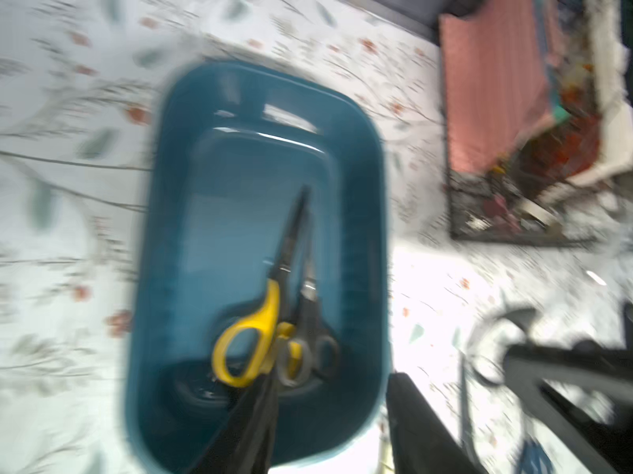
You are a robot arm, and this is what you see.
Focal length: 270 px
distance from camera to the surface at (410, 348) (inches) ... 10.9
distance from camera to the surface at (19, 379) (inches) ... 6.9
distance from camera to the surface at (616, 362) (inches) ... 4.2
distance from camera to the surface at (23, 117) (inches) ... 7.6
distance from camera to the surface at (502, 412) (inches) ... 12.2
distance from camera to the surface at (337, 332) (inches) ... 9.7
